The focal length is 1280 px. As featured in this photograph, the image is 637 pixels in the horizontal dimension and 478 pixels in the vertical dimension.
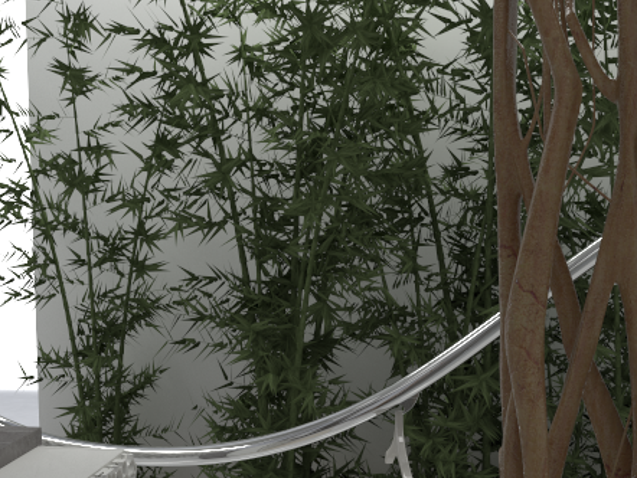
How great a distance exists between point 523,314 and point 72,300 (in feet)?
15.2

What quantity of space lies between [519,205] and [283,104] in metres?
4.04

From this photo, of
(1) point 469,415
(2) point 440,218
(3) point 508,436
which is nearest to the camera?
(3) point 508,436

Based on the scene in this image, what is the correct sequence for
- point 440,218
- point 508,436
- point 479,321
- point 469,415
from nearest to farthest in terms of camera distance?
point 508,436
point 469,415
point 479,321
point 440,218

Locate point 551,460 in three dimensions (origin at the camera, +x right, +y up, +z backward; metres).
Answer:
(0.35, -0.34, -1.96)

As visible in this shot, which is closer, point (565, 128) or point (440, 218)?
point (565, 128)

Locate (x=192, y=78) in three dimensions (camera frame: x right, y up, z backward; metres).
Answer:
(-0.51, 0.65, -5.17)

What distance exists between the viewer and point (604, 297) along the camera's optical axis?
1.94 meters

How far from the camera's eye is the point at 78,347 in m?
6.29

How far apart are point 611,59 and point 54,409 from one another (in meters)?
3.17

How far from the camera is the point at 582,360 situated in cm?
195

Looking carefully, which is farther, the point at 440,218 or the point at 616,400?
the point at 440,218

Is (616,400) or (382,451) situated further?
(382,451)

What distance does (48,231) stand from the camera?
5799 millimetres

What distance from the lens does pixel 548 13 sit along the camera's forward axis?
1.85m

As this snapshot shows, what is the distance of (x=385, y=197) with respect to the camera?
5.25 metres

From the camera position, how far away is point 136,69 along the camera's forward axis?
5486 millimetres

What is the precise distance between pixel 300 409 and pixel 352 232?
74cm

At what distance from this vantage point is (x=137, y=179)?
20.3 feet

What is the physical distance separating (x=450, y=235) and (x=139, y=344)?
1.71 meters

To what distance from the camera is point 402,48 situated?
17.9ft

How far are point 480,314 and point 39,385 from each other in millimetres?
2463

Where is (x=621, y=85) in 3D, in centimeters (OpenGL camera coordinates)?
(44, 22, -190)
